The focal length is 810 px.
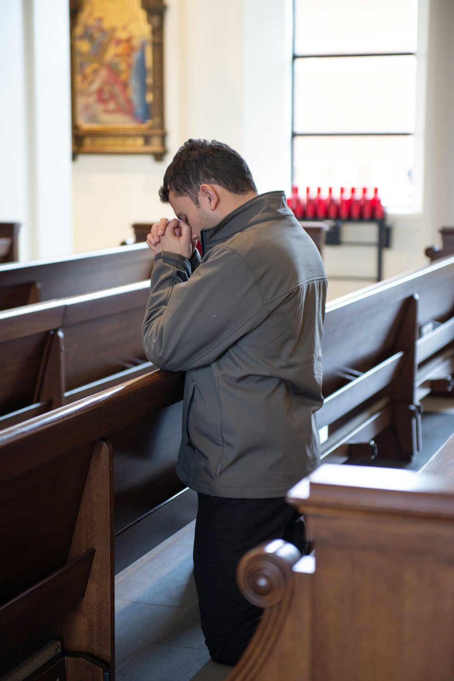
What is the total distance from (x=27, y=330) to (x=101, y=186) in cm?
668

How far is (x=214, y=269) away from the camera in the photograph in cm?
172

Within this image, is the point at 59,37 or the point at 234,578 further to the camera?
the point at 59,37

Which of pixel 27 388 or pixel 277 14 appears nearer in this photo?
pixel 27 388

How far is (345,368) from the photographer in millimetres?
3207

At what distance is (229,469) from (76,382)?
4.17 feet

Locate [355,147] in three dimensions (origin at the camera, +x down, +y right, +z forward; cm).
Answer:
(-212, 141, 888)

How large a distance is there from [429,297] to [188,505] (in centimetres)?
244

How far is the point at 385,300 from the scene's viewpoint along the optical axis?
3439 millimetres

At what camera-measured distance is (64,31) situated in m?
6.14

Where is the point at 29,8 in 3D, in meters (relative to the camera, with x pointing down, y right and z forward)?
(-2.41, -1.44, 5.86)

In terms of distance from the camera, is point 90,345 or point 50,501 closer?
point 50,501

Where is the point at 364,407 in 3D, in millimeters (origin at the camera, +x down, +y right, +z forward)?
(302, 622, 3637)

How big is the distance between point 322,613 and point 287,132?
834 centimetres

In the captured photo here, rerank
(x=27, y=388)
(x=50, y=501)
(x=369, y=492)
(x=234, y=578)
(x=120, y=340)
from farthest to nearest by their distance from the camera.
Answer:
(x=120, y=340)
(x=27, y=388)
(x=234, y=578)
(x=50, y=501)
(x=369, y=492)

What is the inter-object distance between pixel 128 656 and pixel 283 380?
92 cm

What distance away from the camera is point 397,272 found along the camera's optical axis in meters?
8.38

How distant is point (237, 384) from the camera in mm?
1820

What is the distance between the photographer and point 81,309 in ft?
9.30

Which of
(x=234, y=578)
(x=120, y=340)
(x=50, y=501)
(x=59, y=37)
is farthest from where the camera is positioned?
(x=59, y=37)

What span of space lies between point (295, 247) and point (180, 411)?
1.87 feet

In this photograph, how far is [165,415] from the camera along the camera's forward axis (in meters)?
2.05

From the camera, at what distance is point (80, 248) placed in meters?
9.27
